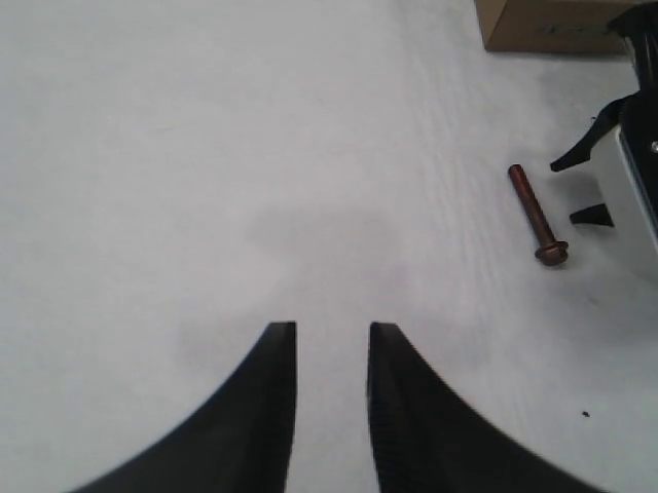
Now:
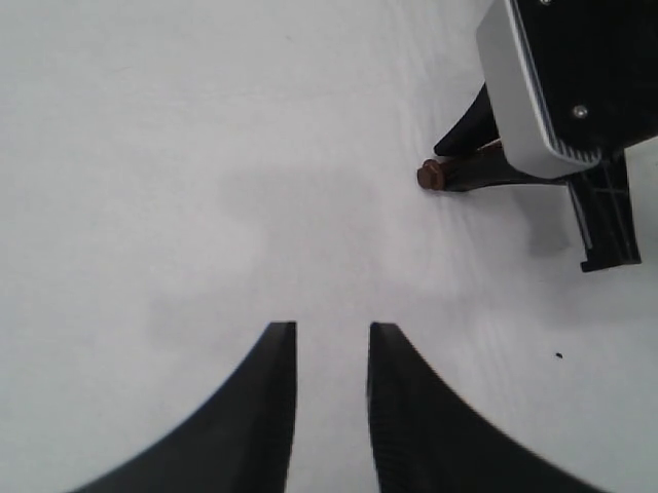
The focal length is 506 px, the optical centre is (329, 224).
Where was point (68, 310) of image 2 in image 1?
[108, 356]
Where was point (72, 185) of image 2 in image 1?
[117, 235]
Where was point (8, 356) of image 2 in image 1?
[51, 400]
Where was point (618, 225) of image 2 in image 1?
moved
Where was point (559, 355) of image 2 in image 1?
[586, 414]
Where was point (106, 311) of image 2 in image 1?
[144, 358]
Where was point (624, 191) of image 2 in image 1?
moved
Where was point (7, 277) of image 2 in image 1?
[54, 323]
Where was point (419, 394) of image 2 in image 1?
on the gripper
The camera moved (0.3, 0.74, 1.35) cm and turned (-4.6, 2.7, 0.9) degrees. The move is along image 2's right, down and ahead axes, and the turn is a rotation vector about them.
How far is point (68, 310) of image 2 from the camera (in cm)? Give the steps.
Same point in image 1: (108, 356)
Lens distortion: small
With the camera's turn undone = (108, 356) rotated by (4.6, -2.7, -0.9) degrees = (85, 319)
Shift in x = 85 - 68 = 17 px
Pixels from centre = 85 - 329 = -244 px
Depth = (focal length × move right - pixels from centre × move ahead) / shift = (506 × 0.3 - (-244) × 1.35) / 17 = (151.8 - (-329.4)) / 17 = 481.2 / 17 = 28.3 cm
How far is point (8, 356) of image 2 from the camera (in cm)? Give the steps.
Same point in image 1: (51, 400)
Lens distortion: small
With the camera's turn undone = (51, 400) rotated by (4.6, -2.7, -0.9) degrees = (29, 364)
Shift in x = 29 - 8 = 21 px
Pixels from centre = 29 - 329 = -300 px
Depth = (focal length × move right - pixels from centre × move ahead) / shift = (506 × 0.3 - (-300) × 1.35) / 21 = (151.8 - (-405)) / 21 = 556.8 / 21 = 26.5 cm
